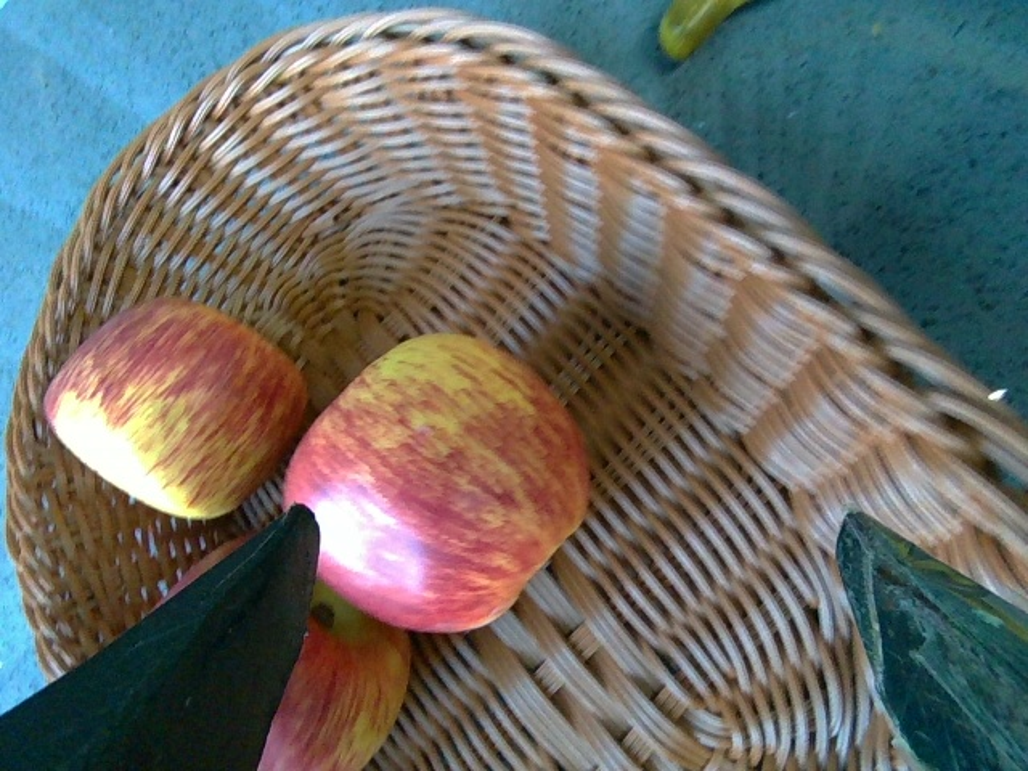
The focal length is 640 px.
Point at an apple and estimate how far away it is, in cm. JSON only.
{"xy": [440, 474], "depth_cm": 14.2}
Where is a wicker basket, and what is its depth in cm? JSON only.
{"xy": [383, 180], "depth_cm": 23.5}
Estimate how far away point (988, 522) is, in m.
0.116
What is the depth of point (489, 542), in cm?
14.5
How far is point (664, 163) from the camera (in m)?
0.149
